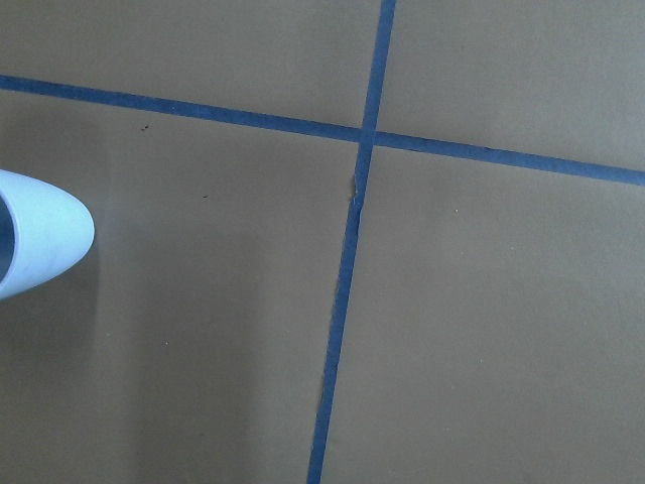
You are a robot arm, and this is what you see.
the point at (x=532, y=142) to the point at (x=423, y=288) dist (m) = 0.13
point-to-point distance the point at (x=310, y=90)–the point at (x=419, y=253) (m) = 0.14
camera depth of the point at (x=419, y=253) (m) = 0.34
camera range to the point at (x=423, y=288) (m) = 0.34
the point at (x=279, y=217) camera depth (m) = 0.34
viewer distance to the point at (x=532, y=142) (m) = 0.34
the point at (x=310, y=90) observed depth (m) = 0.33
